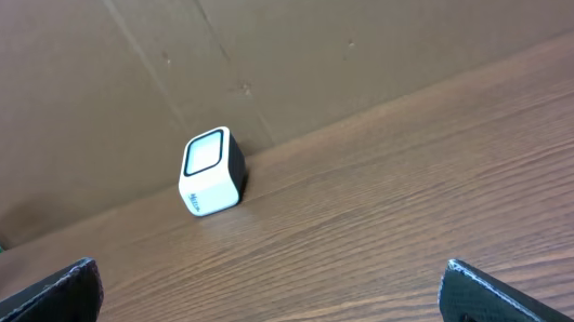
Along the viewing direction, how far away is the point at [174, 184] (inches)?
29.4 inches
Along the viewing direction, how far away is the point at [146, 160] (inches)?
28.5 inches
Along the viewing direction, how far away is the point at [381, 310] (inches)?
11.5 inches
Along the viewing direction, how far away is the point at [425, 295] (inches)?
11.3 inches
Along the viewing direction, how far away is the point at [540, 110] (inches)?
16.4 inches
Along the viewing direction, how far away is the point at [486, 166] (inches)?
14.9 inches
